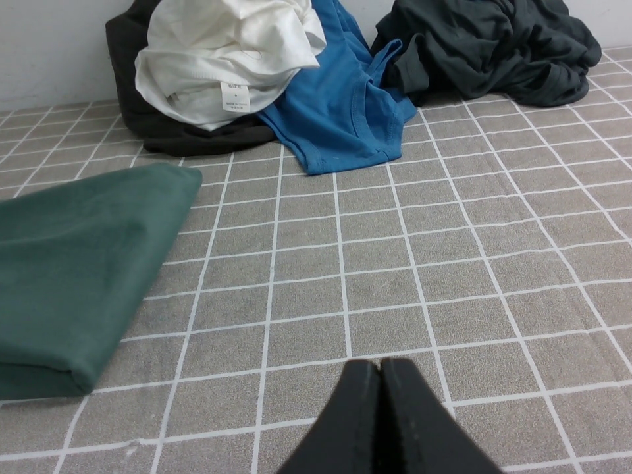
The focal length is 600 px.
In camera coordinates, the surface at [609, 97] has a depth of 619 millimetres.
The picture puts the surface at [578, 225] at a depth of 430 millimetres.
The distance from the surface at [609, 97] to the surface at [36, 423] is 597 millimetres.
Between the surface at [437, 307] and the surface at [542, 55], the distance is 390 millimetres.
The z-distance from the camera to the surface at [307, 169] is 546 millimetres.
From the surface at [578, 225] to the surface at [307, 169] it is 238 millimetres.
Given the surface at [437, 307] and the surface at [6, 144], the farther one from the lens is the surface at [6, 144].
